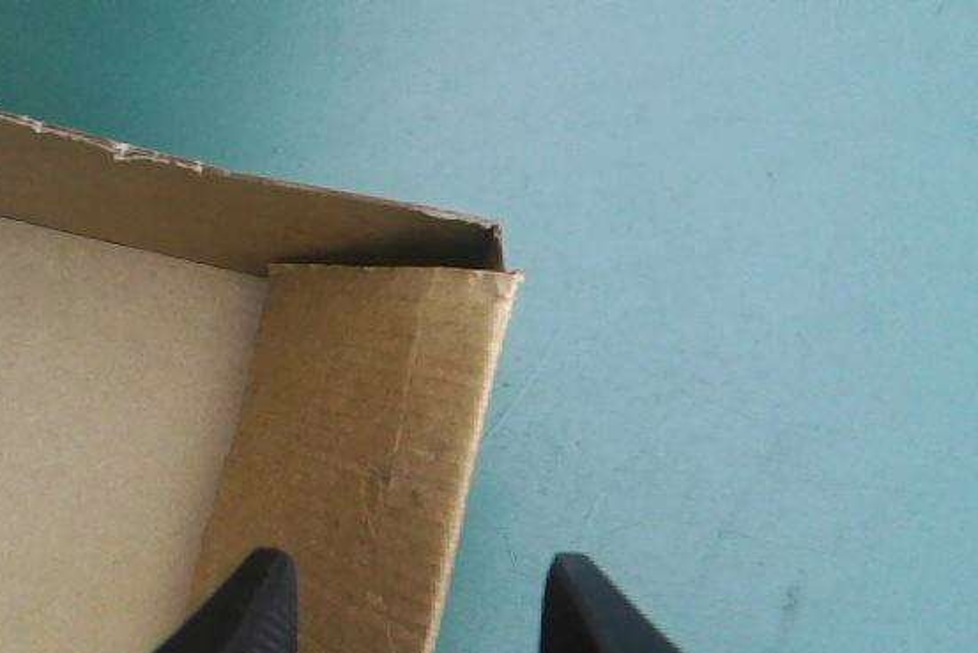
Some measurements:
Query: How far is the box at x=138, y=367 beyond where the jaws currently end, along the gripper axis?
Result: Around 158 millimeters forward.
Query: Would lining up on the box mean heading right?
Result: No
